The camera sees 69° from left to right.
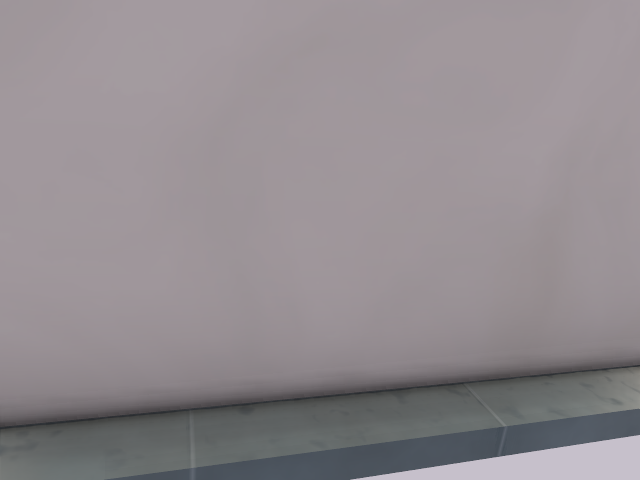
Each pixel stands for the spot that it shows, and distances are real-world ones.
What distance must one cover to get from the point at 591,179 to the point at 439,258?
0.816 ft

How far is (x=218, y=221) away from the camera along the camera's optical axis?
528mm

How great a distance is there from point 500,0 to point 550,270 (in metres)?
0.378

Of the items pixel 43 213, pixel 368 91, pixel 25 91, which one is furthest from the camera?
pixel 368 91

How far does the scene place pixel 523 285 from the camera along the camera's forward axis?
2.238 feet

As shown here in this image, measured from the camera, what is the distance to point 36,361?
1.708ft

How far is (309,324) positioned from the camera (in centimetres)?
60.3

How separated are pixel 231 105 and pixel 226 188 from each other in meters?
0.089

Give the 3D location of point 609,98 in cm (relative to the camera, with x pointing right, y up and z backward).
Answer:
(38.6, 18.9, -62.2)

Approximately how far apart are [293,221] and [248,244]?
0.059m

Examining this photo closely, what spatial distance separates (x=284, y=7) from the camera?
47.8cm

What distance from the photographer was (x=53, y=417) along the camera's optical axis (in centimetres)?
54.7

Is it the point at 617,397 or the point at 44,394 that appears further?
the point at 617,397

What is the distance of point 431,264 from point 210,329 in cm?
29.9

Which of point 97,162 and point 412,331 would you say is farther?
point 412,331

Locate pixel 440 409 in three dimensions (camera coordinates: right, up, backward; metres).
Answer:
(0.165, -0.232, -0.640)

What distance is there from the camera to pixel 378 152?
0.555 meters

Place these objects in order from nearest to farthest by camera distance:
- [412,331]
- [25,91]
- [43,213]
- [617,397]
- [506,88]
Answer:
1. [25,91]
2. [43,213]
3. [506,88]
4. [412,331]
5. [617,397]

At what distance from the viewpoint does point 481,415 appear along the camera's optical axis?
0.635m

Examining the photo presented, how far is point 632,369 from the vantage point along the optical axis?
0.794 m

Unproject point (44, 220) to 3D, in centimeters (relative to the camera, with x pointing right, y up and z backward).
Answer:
(-28.2, 2.0, -47.8)

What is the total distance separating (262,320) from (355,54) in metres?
0.331

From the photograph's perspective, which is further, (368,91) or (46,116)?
(368,91)
